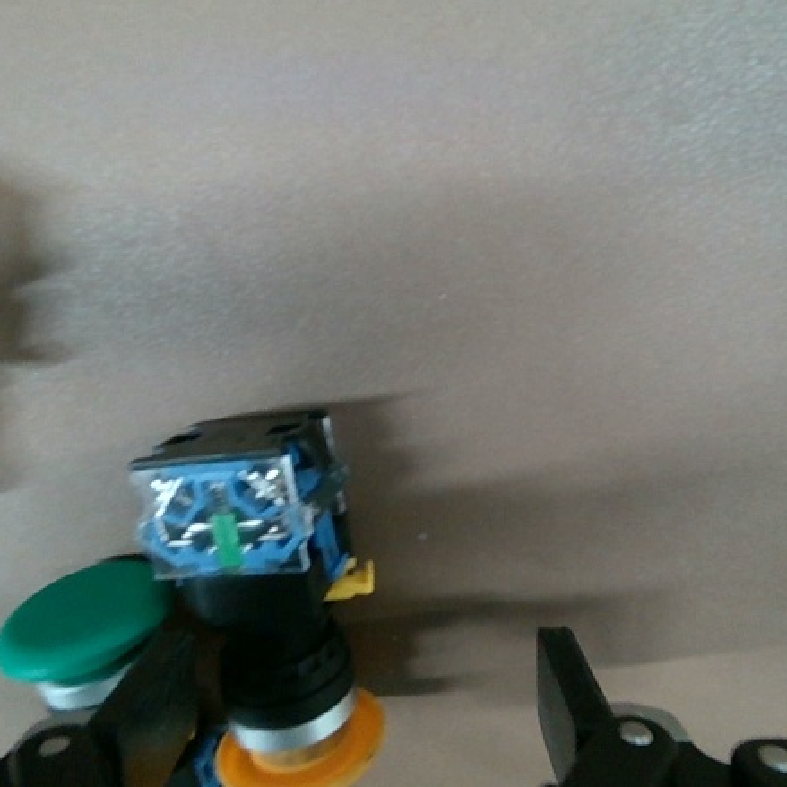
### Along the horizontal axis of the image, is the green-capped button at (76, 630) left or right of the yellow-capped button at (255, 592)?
Left.

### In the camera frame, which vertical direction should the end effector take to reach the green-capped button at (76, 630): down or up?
Up.

